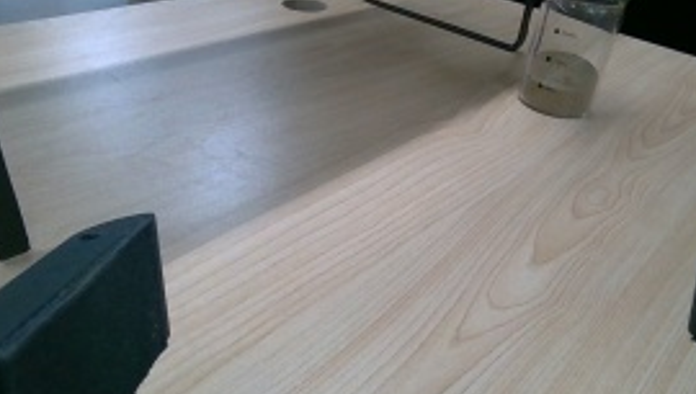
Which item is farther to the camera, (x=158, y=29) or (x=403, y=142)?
(x=158, y=29)

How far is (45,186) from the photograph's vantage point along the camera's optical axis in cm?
35.1

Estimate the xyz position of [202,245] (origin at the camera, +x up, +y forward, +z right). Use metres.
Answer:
(-0.027, 0.317, -0.081)

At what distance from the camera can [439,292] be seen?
301 millimetres

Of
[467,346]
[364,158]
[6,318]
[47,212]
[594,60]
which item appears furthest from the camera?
[594,60]

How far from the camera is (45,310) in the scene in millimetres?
66

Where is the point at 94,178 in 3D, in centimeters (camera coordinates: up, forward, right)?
(1.2, 36.3, -16.2)

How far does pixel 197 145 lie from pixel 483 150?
0.716 feet

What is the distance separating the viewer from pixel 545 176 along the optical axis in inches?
16.38

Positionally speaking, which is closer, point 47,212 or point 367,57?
point 47,212

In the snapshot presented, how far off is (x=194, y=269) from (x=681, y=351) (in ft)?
0.84

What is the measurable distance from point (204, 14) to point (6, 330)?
661mm

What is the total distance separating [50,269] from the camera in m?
0.07

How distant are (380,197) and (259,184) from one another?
81mm

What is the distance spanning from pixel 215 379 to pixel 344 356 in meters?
0.06

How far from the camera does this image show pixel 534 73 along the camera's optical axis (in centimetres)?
51.5

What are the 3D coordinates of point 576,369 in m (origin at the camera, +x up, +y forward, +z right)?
(-0.083, 0.263, 0.109)

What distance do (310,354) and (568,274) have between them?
0.528ft

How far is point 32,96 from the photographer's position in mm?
451

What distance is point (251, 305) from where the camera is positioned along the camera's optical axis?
283mm

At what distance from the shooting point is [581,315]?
294 millimetres

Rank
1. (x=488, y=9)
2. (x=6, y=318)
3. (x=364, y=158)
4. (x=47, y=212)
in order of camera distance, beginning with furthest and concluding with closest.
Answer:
(x=488, y=9) → (x=364, y=158) → (x=47, y=212) → (x=6, y=318)

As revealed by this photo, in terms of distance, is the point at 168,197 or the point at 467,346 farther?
the point at 168,197
